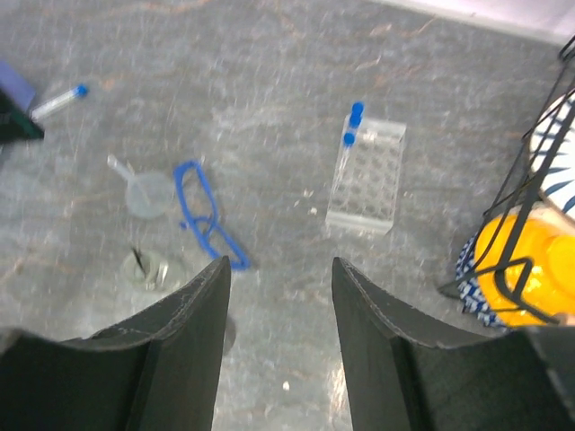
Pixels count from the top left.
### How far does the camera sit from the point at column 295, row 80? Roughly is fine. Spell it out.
forty-nine centimetres

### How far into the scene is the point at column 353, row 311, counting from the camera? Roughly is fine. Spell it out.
ten centimetres

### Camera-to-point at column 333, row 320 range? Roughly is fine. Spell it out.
forty centimetres

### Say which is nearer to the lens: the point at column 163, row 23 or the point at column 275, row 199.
the point at column 275, row 199

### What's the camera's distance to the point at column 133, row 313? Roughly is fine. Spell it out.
forty-one centimetres

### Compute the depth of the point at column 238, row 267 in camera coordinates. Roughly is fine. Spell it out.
thirty-nine centimetres

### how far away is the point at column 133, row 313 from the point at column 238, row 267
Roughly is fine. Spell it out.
fourteen centimetres

